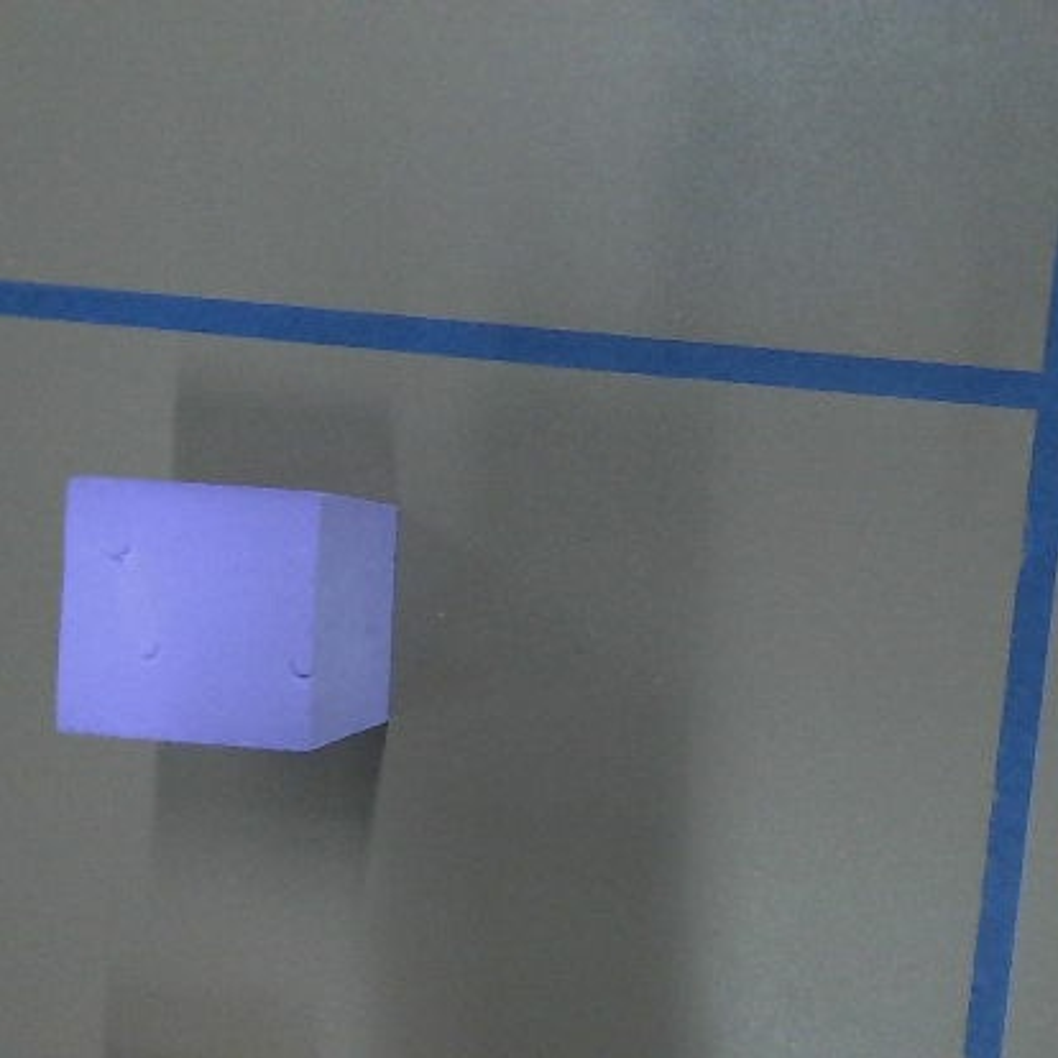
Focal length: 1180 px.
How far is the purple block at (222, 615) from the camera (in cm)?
29.1
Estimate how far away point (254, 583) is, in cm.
26.8
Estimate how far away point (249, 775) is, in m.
0.34
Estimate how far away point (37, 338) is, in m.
0.34
